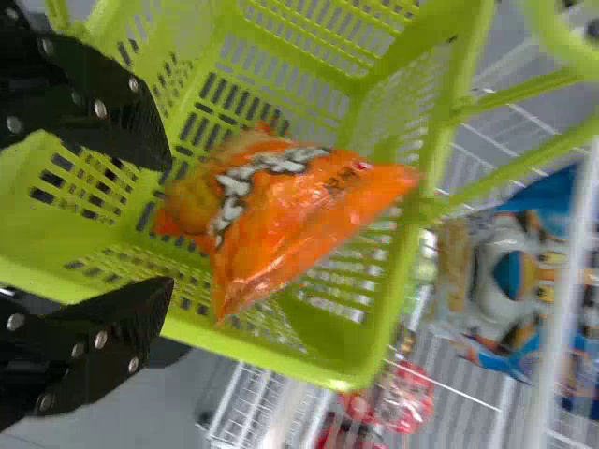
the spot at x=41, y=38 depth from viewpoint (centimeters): 10.1
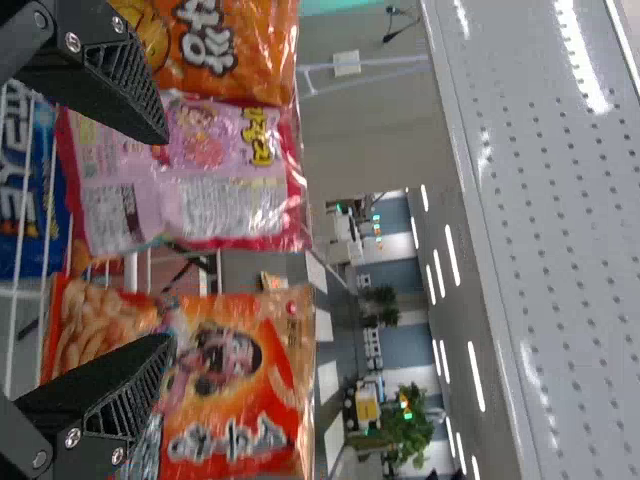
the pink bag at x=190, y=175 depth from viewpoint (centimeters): 34.5
